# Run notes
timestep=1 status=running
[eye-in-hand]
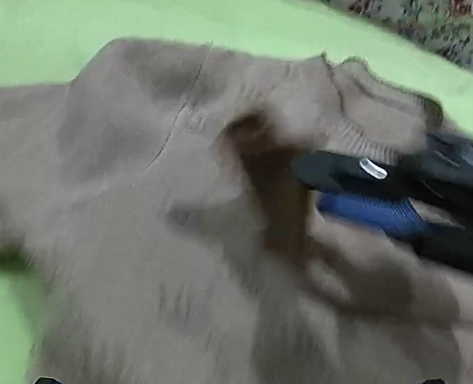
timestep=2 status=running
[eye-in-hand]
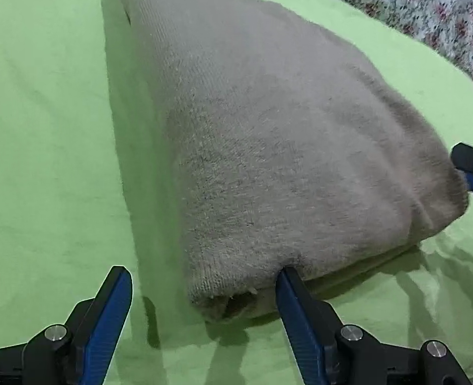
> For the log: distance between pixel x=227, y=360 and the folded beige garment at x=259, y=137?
About 106 millimeters.
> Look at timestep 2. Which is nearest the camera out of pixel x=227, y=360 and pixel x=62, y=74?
That would be pixel x=227, y=360.
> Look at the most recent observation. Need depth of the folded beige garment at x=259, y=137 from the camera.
About 141 millimeters from the camera.
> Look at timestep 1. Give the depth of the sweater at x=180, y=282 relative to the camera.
Roughly 213 millimeters from the viewpoint.
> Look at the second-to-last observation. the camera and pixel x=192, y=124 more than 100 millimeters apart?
Yes.
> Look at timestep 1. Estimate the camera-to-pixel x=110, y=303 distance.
I'd say 181 millimeters.
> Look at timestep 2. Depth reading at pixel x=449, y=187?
185 millimeters or so.
